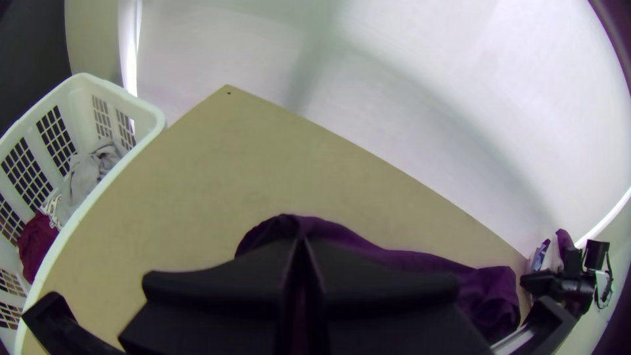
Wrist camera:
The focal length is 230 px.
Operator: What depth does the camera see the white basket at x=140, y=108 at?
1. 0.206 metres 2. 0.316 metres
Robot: 2
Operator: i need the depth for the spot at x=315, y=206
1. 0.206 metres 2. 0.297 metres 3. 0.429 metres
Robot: 2
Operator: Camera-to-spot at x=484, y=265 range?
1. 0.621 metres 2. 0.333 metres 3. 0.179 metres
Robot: 2
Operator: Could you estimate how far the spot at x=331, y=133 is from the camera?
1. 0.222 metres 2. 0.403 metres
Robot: 2
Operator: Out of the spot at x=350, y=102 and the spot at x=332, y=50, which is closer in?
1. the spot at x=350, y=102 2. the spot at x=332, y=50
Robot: 2
